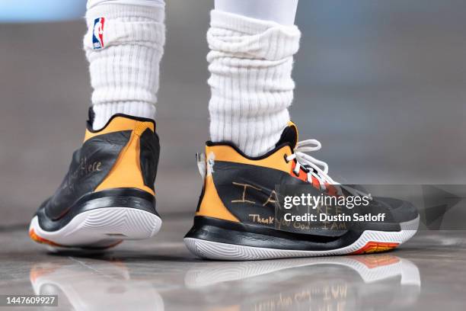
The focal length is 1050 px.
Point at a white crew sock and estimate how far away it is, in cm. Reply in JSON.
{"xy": [250, 80], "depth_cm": 136.3}
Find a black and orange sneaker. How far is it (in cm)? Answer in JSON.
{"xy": [260, 197], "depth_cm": 138.6}
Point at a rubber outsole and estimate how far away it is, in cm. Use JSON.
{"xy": [264, 253], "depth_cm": 136.8}
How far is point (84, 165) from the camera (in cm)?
142.7
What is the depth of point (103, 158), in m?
1.405
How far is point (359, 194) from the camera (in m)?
1.438
